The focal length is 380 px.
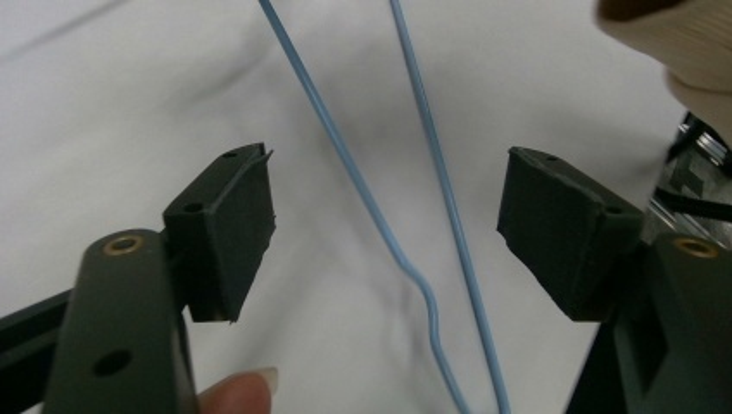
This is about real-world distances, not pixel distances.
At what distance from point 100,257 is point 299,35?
173mm

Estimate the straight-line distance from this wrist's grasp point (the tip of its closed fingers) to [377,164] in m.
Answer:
0.09

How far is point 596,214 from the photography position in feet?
0.25

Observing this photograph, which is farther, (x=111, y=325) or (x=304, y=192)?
(x=304, y=192)

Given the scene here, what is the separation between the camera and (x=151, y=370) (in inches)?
1.93

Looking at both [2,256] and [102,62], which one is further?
[102,62]

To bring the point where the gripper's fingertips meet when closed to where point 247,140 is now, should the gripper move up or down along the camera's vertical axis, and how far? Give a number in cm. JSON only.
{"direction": "up", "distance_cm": 2.7}

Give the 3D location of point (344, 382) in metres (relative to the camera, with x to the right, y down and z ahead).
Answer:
(-0.009, 0.073, 0.155)

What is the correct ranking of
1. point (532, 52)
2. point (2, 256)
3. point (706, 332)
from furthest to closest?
point (532, 52) > point (2, 256) > point (706, 332)

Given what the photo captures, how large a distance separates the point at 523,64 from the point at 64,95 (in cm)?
25.9

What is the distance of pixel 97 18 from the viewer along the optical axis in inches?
6.96

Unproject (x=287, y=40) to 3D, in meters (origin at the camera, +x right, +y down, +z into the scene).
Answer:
(-0.043, -0.091, 0.204)

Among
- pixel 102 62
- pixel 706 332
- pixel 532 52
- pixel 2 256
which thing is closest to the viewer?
pixel 706 332

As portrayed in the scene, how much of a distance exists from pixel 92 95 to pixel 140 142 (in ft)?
0.10

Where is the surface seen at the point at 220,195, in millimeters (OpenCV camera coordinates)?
(-32, -2, 82)

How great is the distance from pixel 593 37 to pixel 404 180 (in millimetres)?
210

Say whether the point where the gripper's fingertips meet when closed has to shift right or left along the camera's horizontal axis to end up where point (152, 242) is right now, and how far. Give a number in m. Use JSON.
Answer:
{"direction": "left", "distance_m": 0.048}

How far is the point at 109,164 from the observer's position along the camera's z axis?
15.7 centimetres

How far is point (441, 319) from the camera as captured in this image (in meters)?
0.18

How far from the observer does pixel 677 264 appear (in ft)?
0.21

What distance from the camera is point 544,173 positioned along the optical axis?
0.09 meters

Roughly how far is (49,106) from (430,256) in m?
0.18

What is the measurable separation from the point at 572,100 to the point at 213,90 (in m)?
0.23

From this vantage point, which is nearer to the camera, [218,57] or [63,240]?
[63,240]

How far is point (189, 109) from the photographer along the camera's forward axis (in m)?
0.17

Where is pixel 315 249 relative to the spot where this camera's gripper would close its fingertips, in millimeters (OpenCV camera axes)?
(-28, 24, 63)

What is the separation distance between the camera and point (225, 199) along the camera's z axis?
0.271 ft
